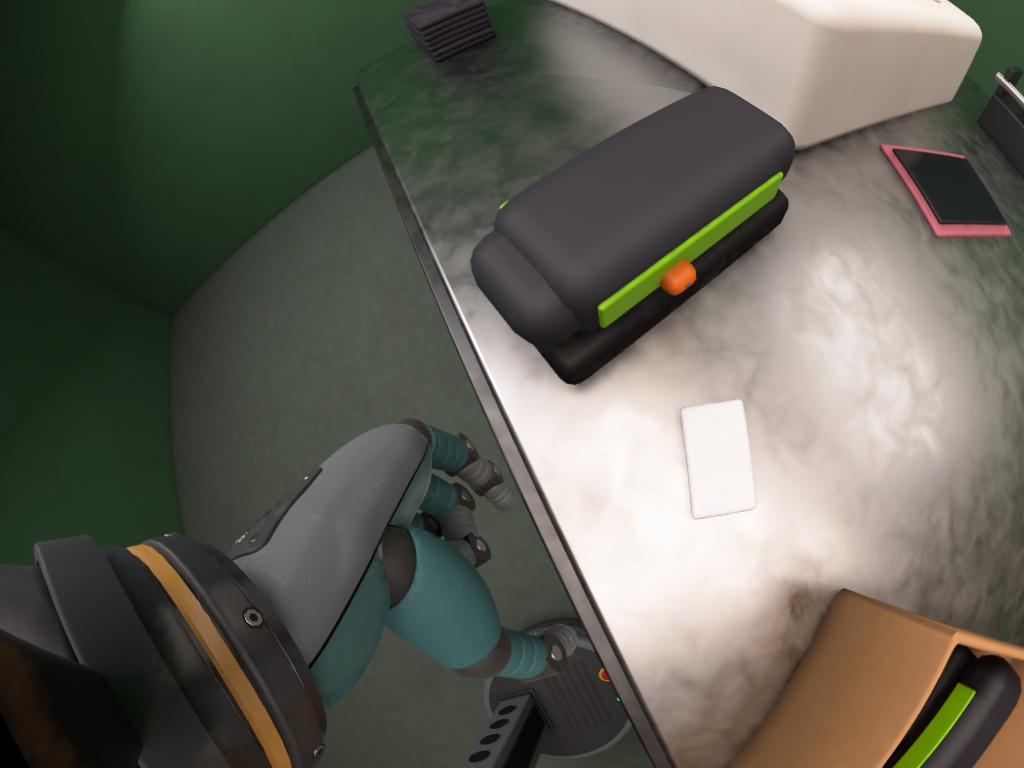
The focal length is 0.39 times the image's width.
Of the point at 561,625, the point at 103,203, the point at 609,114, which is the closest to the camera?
the point at 561,625

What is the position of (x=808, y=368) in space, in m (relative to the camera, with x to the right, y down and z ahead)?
(0.372, -0.019, 0.398)

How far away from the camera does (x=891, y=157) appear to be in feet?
1.321

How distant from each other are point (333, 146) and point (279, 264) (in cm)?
74.8

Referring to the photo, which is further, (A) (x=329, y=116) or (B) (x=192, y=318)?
(B) (x=192, y=318)

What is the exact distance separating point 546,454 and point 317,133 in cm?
222.0

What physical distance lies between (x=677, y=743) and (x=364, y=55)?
2.557 meters

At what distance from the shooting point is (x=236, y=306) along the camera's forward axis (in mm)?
1891

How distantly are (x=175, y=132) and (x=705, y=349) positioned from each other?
243.2 cm

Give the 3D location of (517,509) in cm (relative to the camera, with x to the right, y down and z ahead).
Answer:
(1.8, 40.0, 121.5)

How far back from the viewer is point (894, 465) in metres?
0.331

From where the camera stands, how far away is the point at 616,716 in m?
0.771

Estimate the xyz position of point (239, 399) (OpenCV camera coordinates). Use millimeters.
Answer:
(-1392, 79, 1685)

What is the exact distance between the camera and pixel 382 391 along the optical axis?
1456mm

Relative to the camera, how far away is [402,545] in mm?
89

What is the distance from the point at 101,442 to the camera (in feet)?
4.212

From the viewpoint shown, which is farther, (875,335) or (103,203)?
(103,203)

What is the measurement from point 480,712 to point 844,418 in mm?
1398

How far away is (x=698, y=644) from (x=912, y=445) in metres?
0.386

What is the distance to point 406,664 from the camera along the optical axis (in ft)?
3.782

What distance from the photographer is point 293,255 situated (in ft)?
6.047

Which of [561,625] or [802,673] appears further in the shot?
[802,673]

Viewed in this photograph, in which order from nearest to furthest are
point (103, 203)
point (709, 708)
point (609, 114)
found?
point (709, 708)
point (609, 114)
point (103, 203)
